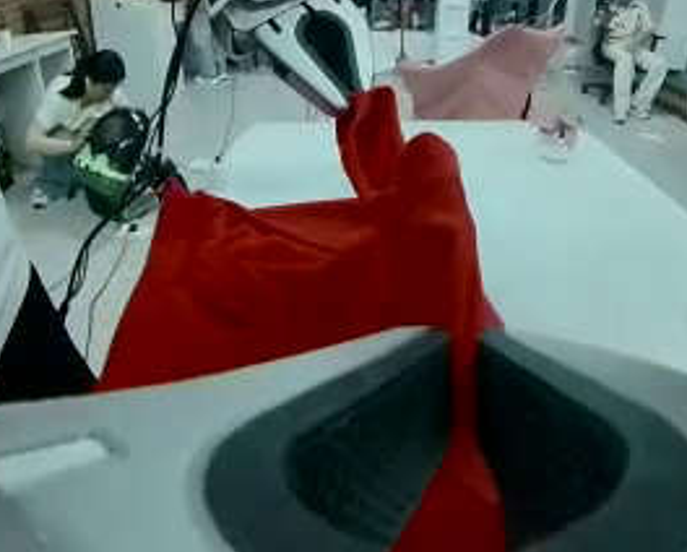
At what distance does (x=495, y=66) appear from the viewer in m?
1.366

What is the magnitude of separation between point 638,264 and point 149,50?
3.661m

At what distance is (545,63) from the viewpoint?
1.377 m

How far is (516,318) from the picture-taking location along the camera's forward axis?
0.317m

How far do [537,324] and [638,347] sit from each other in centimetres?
8.6

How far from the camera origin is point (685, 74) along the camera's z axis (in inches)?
111.07

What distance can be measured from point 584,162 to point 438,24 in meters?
3.524

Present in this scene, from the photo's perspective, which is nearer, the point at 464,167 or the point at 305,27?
the point at 305,27

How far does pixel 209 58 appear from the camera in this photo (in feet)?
11.517

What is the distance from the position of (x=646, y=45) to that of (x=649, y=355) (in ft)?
12.800

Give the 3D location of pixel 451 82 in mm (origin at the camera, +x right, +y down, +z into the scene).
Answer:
(448, -832, 1528)

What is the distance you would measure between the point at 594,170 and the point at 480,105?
48.48 inches

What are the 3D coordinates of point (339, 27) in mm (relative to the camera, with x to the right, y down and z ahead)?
(-14, -209, 300)

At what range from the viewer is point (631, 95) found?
101.36 inches

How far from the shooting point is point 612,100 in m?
2.829

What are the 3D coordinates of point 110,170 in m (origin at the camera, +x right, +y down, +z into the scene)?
(-1.058, -0.397, 1.710)

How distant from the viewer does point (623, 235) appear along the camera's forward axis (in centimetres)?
37.1

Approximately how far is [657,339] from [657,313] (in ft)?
0.107

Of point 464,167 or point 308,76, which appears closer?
point 308,76

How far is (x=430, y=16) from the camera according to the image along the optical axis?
11.764 feet
